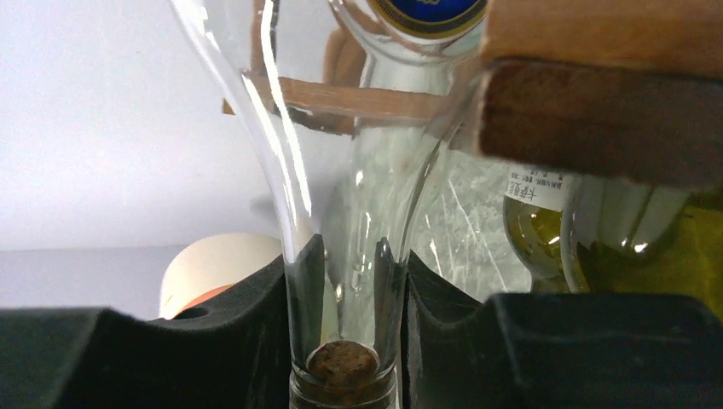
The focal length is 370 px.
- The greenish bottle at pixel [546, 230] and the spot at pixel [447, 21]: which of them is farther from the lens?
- The greenish bottle at pixel [546, 230] is the more distant one.
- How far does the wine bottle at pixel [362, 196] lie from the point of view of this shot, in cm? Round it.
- Somewhere near 9 cm.
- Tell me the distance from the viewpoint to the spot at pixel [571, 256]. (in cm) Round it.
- I'd estimate 10 cm.
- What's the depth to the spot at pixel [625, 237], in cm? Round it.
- It's about 8 cm away.
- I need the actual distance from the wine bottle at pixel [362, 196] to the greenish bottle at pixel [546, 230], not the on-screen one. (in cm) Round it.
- Around 12 cm, point to point.
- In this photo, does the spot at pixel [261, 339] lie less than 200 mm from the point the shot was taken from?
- Yes.
